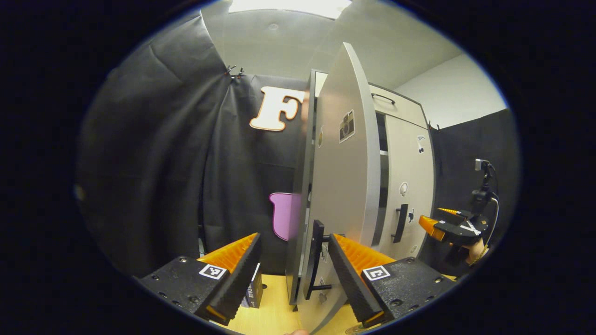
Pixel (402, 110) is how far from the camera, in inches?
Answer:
~16.5 inches.
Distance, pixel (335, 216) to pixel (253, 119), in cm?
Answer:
~63.6 centimeters.
